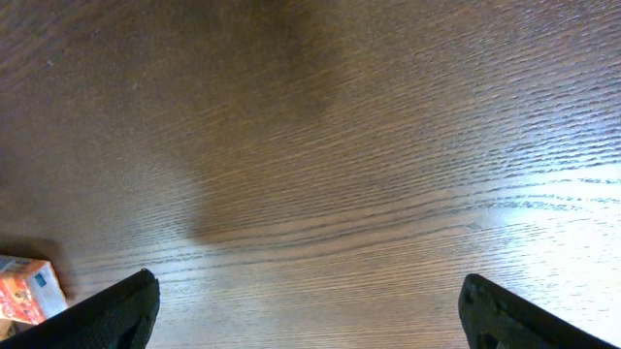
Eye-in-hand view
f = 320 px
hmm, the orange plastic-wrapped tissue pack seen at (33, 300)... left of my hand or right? Left
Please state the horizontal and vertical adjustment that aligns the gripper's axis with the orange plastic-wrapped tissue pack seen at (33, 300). Left by 22.7 cm, down by 13.2 cm
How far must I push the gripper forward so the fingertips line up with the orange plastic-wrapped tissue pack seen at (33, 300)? 11.8 cm
